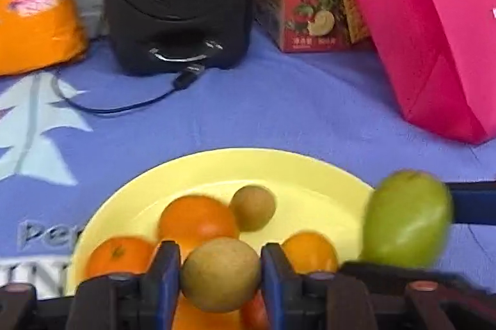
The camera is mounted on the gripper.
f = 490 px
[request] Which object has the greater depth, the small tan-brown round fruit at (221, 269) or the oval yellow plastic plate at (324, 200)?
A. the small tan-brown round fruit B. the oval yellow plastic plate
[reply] B. the oval yellow plastic plate
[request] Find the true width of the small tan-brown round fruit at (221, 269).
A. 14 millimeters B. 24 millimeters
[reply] B. 24 millimeters
